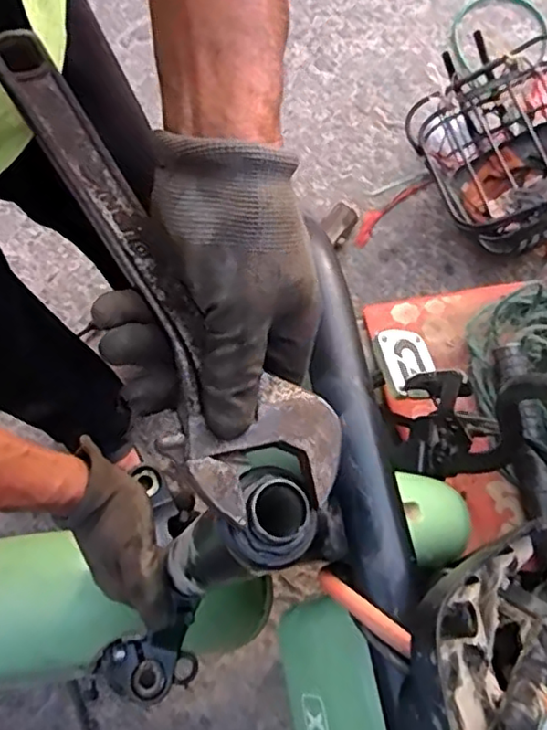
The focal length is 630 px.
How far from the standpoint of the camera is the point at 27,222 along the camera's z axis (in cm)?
133.8

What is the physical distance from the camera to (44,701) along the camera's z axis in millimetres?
1036

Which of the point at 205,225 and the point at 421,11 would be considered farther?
the point at 421,11

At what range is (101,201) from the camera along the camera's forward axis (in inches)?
12.44

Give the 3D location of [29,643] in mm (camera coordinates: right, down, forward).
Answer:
(-221, 252, 584)

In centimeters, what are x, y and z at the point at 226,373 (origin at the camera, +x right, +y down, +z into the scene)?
(-2.1, 0.3, 27.7)

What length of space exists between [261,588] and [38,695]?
0.510 meters

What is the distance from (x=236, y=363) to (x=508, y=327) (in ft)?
2.004

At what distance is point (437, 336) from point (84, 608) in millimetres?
518

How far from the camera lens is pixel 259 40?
0.261 metres

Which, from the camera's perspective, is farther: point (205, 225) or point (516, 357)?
point (516, 357)

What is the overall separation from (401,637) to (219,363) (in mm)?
172

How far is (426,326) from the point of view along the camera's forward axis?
0.825m

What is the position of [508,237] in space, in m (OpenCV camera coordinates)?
(0.420, -0.229, 1.102)

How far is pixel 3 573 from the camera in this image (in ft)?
2.012

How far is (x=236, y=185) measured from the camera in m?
0.255

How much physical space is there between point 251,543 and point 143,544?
7.59 inches

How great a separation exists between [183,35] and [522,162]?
3.656 ft

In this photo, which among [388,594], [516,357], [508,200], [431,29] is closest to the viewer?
[388,594]

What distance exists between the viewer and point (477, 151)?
1.241m

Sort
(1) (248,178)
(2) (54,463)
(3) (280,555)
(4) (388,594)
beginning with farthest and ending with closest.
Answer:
(2) (54,463) > (4) (388,594) > (3) (280,555) > (1) (248,178)

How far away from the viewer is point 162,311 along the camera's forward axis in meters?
0.307

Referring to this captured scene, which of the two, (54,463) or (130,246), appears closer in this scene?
(130,246)
